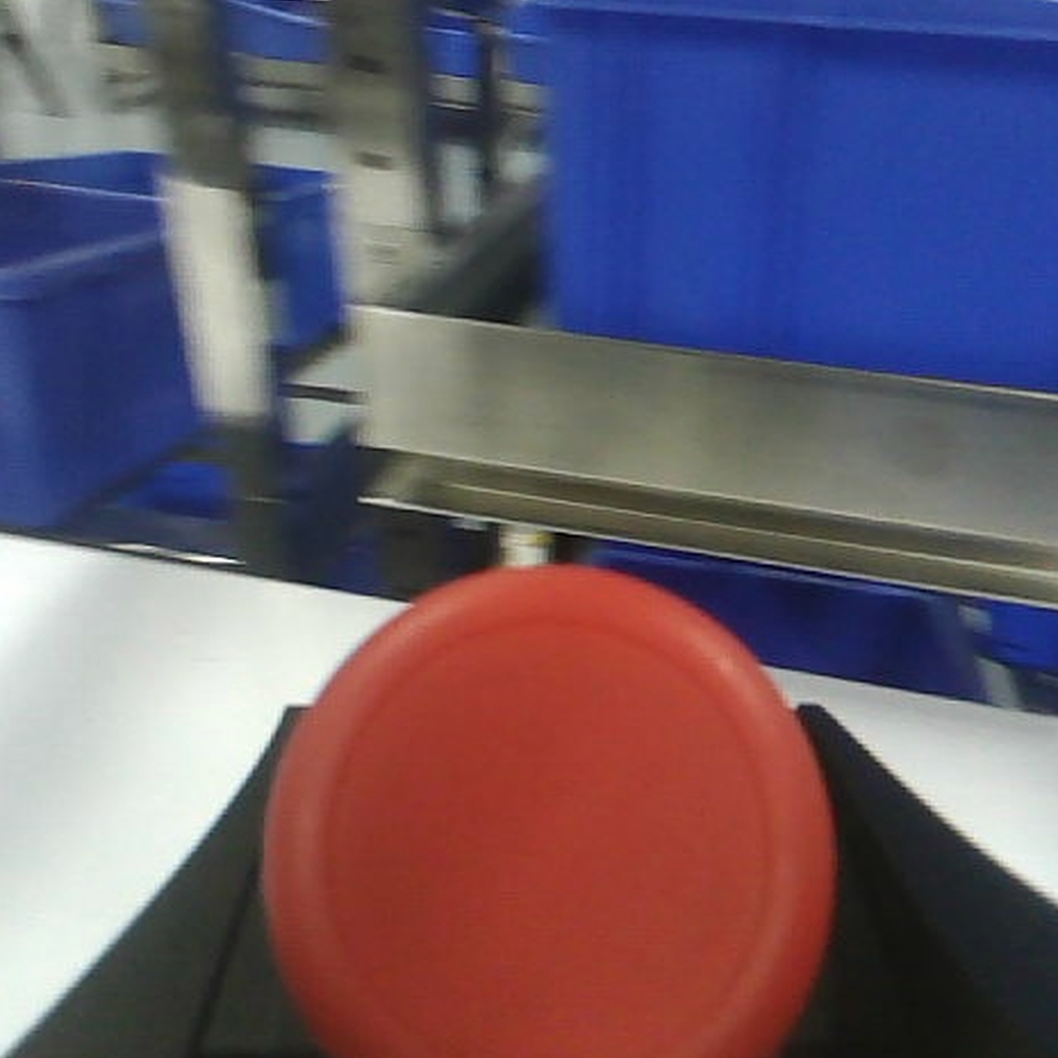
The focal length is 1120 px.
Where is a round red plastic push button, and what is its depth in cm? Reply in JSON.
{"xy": [551, 824], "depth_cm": 8.3}
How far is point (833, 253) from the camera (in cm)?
47.4
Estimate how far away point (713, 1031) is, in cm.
7.7
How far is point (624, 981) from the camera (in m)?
0.079
